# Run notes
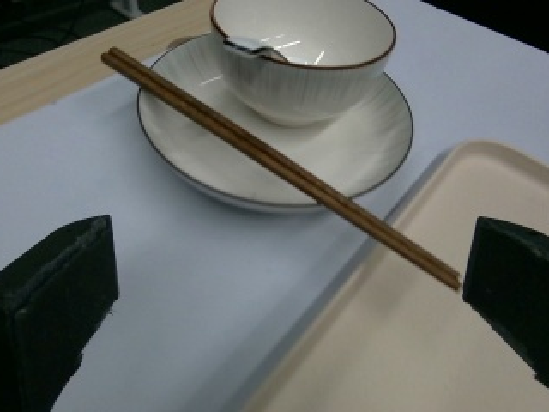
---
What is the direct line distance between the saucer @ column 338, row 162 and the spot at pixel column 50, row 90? 247 mm
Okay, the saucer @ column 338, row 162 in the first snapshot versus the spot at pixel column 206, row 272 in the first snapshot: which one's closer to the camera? The spot at pixel column 206, row 272 in the first snapshot
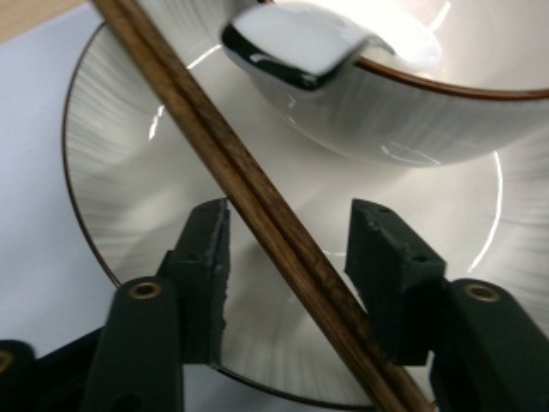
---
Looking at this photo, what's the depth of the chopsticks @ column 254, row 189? 97 mm
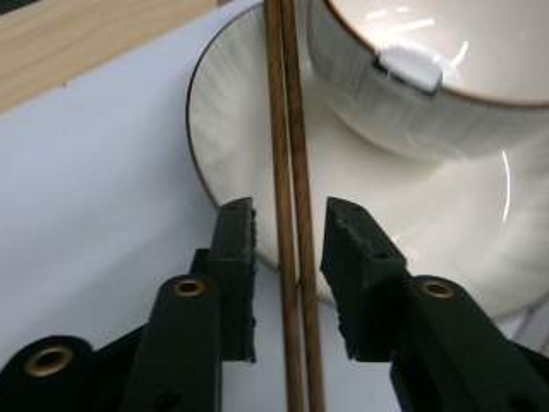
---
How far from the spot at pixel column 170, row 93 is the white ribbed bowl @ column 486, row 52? 154 mm
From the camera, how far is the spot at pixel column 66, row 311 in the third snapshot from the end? 66 mm
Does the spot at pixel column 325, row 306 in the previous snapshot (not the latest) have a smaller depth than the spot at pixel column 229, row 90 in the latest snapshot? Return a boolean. True
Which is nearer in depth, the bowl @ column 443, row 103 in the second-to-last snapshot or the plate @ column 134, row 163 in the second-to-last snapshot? The bowl
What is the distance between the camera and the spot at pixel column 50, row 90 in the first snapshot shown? 304 mm
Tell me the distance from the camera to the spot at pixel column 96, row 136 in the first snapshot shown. 249 mm
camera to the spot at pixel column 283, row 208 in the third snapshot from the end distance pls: 201 mm
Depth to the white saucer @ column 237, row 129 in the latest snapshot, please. 178 mm
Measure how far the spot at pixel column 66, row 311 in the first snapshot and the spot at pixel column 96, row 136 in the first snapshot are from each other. 213 mm
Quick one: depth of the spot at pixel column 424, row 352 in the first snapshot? 187 mm
